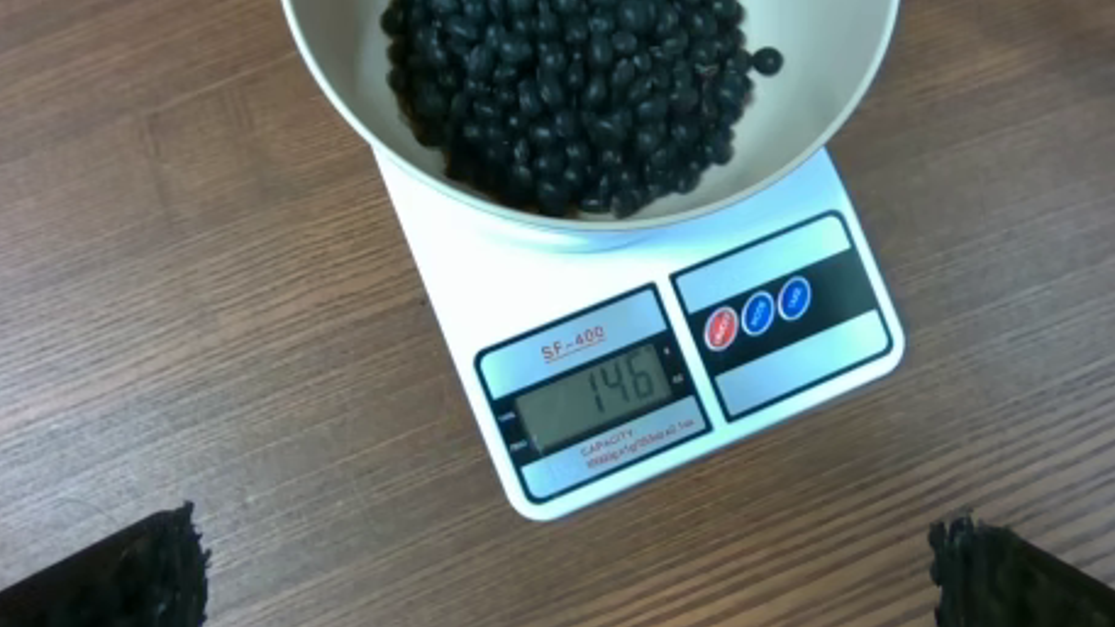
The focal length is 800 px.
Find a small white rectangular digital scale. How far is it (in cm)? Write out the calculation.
Pixel: (645, 350)
Edge pixels: (449, 347), (844, 190)
Apparent size = √((844 - 449)² + (347 - 190)²) = 425 px
Real size ≈ 15.1 cm
Depth = focal length · real size / apparent size = 800 · 15.1 / 425 = 28.4 cm
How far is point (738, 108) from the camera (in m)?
0.264
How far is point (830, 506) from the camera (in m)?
0.289
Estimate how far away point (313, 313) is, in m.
0.288
